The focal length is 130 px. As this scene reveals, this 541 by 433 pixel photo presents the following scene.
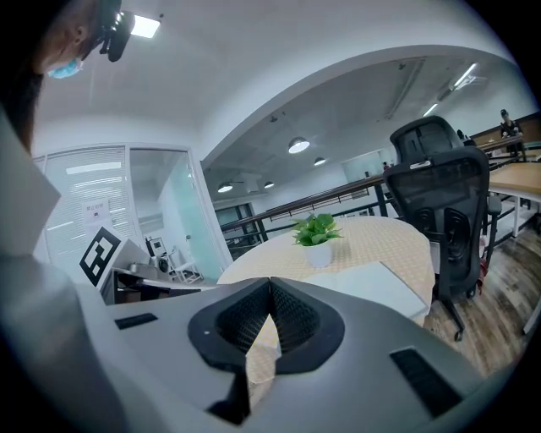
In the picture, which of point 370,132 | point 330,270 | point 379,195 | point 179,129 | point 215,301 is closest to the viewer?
point 215,301

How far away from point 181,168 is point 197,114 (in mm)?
1101

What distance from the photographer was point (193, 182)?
180.9 cm

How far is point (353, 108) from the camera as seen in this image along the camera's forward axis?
2.511 m

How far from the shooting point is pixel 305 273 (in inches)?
16.72

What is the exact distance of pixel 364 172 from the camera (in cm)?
452.2

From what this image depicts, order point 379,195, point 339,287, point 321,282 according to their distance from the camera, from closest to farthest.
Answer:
point 339,287
point 321,282
point 379,195

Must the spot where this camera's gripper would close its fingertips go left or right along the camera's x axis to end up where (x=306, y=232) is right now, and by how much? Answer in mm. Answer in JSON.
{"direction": "right", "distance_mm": 132}

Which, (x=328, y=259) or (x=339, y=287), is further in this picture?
(x=328, y=259)

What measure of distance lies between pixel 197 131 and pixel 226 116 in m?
0.841

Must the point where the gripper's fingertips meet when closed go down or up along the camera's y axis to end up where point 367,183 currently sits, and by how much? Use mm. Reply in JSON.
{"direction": "up", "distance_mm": 326}

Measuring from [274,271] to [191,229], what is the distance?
7.192 ft

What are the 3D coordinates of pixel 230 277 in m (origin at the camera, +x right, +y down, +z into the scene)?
(-0.197, 0.311, 0.587)

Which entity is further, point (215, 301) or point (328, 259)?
point (328, 259)

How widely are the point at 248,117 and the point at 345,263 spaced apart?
5.715ft

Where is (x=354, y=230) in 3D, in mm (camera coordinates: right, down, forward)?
(460, 79, 615)

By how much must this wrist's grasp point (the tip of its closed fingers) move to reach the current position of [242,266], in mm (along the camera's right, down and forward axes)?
(-148, 236, 578)

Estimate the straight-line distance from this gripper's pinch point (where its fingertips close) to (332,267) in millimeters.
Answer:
387

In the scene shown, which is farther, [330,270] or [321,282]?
[330,270]

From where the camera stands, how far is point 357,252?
1.357 feet

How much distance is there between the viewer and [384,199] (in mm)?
863

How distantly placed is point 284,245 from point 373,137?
18.015ft

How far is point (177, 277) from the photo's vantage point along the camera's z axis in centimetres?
292.0

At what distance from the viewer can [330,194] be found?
112.0cm

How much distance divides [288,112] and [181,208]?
3.233 m

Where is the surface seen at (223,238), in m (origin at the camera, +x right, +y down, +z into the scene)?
(-0.735, 0.369, 1.952)

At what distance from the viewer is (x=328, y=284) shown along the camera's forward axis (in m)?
0.315
